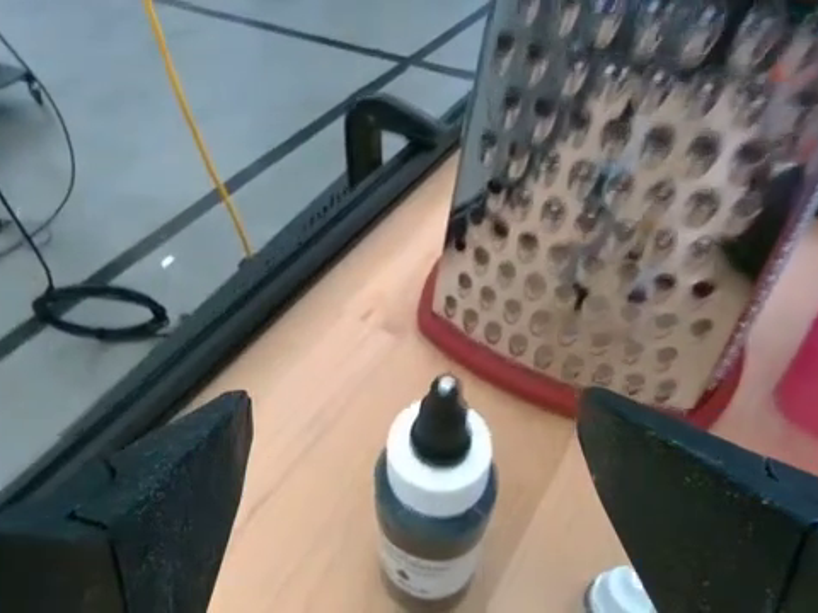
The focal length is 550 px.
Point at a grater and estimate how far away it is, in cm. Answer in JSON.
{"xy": [665, 111], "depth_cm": 16.4}
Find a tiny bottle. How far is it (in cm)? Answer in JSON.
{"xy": [433, 467], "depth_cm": 13.7}
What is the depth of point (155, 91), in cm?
236.9
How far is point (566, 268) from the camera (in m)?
0.21
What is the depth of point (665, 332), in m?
0.21
